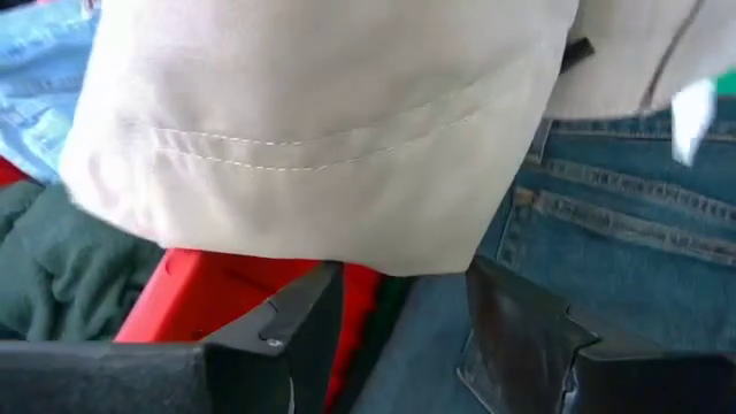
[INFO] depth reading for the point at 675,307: 0.202 metres.
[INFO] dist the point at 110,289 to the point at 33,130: 0.188 metres.
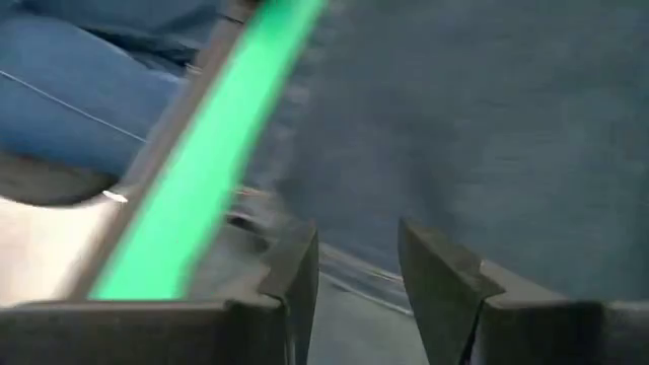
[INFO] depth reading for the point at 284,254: 0.076 metres.
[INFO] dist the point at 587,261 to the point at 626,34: 0.156 metres.
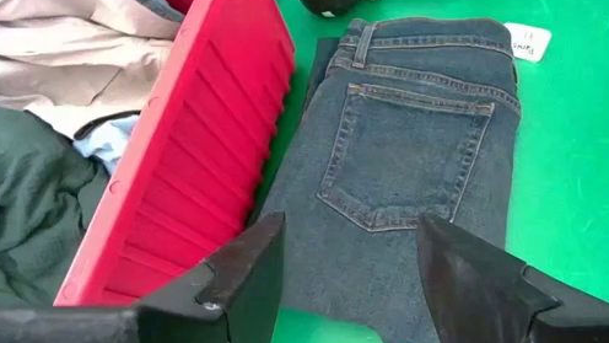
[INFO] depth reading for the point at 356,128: 0.410 metres.
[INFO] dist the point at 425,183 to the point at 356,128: 0.093 metres.
